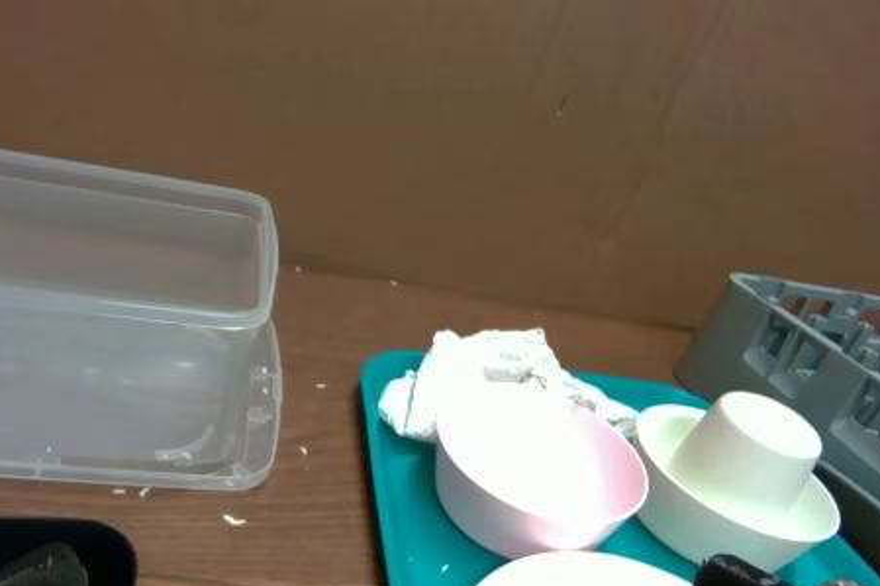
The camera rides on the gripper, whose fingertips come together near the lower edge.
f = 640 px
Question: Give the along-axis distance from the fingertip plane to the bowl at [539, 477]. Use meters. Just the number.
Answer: 0.234

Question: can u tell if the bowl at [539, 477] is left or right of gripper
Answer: right

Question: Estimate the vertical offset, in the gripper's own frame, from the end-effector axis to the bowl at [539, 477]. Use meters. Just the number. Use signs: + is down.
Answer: 0.157

